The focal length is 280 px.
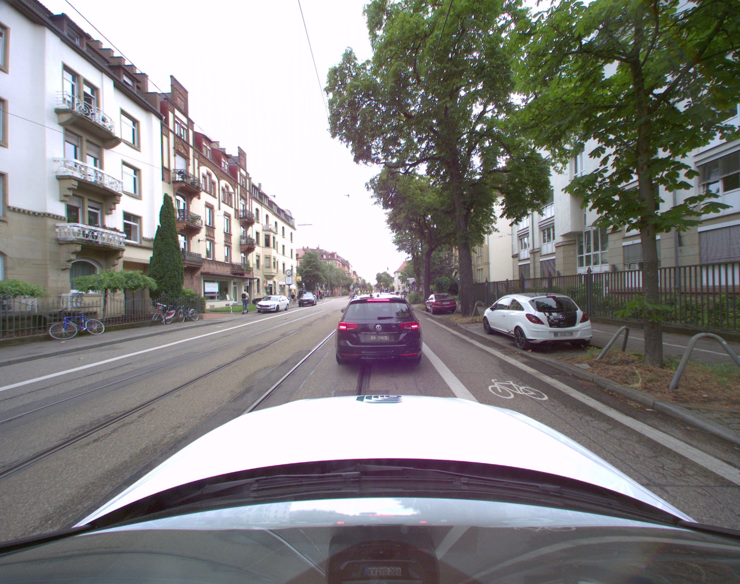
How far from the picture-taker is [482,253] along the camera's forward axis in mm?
38571

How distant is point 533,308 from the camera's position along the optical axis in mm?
7283

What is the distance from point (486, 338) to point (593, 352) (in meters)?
3.31

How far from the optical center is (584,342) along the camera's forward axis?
282 inches

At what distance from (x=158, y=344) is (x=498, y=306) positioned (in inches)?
441

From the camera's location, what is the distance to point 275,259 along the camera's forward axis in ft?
146

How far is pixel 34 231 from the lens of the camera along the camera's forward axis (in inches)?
556

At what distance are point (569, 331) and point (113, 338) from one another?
14886 mm

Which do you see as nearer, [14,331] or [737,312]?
[737,312]

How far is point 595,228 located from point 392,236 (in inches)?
1178

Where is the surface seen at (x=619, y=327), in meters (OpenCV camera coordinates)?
(4.73, 0.71, 5.35)

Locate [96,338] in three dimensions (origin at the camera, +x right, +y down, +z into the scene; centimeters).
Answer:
(-1008, 173, 1000)

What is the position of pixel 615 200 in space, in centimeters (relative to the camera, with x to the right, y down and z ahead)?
(447, -165, 515)

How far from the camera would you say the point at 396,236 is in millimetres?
34290

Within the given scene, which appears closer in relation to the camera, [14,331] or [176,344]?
[176,344]

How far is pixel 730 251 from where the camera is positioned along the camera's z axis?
11.5 meters

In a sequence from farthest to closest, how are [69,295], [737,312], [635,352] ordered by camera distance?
1. [69,295]
2. [737,312]
3. [635,352]

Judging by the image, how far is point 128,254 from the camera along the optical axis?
752 inches

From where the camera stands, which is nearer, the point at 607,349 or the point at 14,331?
the point at 607,349

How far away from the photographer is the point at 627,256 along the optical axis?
16178 mm

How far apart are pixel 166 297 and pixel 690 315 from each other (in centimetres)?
2241

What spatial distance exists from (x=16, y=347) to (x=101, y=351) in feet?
8.88

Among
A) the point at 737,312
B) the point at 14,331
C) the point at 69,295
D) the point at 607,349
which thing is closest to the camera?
the point at 607,349
